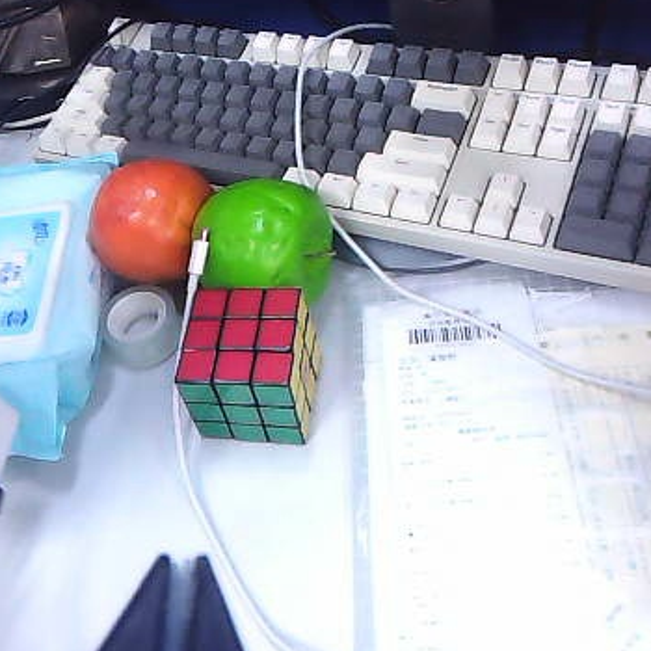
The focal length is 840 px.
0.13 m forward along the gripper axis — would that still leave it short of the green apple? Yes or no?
yes

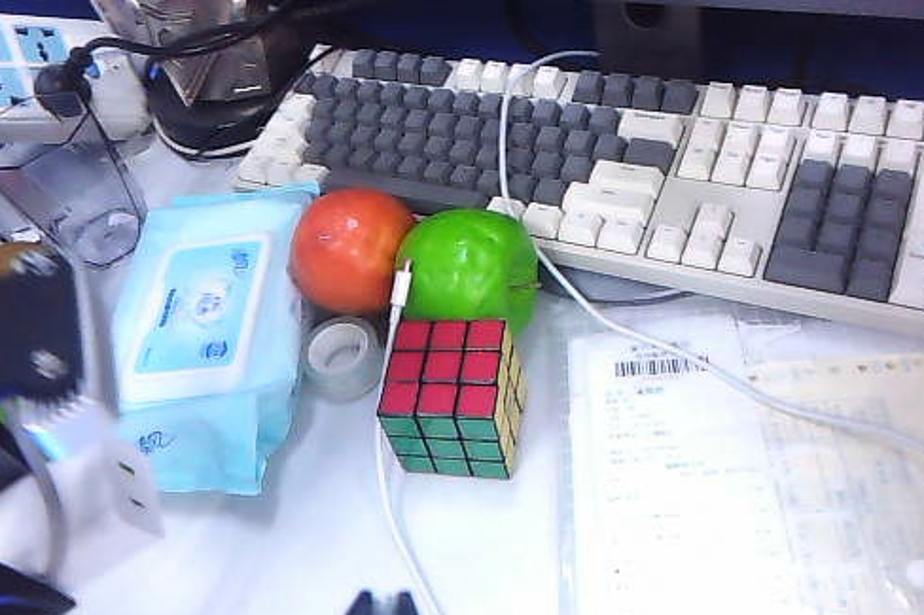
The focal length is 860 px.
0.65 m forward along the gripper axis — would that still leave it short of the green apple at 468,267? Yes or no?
no

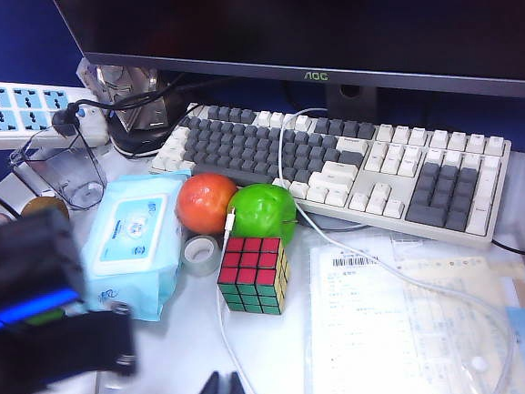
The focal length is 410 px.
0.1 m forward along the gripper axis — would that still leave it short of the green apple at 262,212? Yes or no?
yes

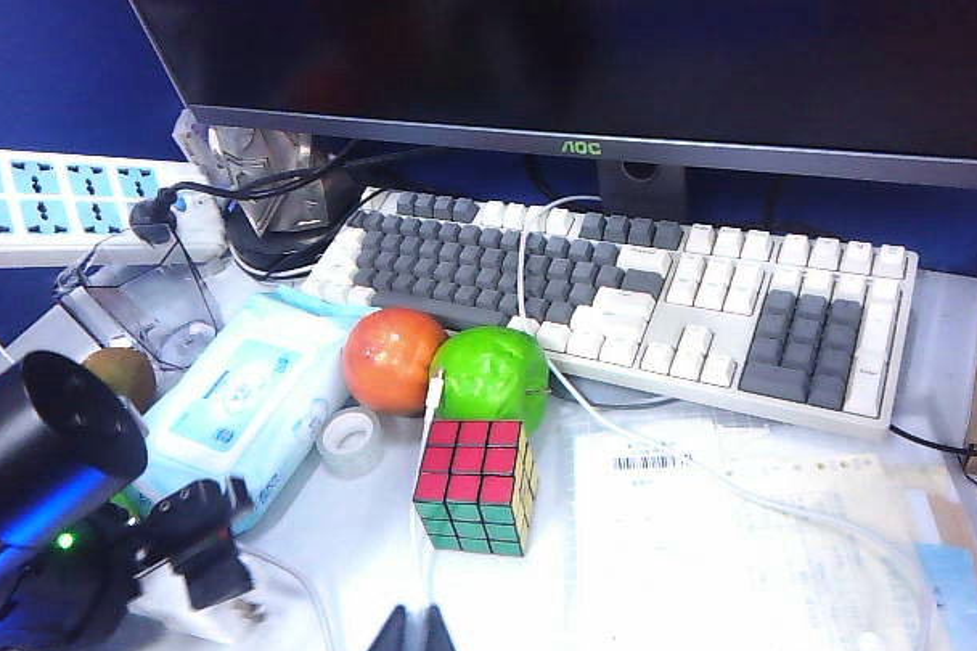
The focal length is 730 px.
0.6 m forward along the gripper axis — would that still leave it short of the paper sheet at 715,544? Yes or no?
no

